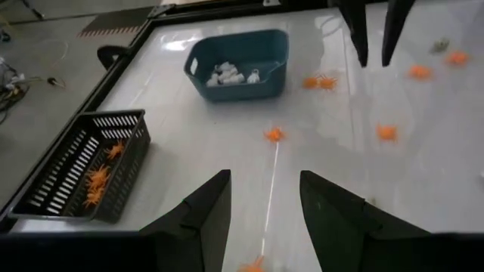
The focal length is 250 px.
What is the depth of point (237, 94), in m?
0.363
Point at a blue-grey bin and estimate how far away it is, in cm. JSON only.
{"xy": [254, 50], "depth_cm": 40.9}
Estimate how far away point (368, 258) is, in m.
0.058
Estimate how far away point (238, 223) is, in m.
0.266
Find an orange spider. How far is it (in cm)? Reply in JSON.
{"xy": [387, 134], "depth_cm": 29.5}
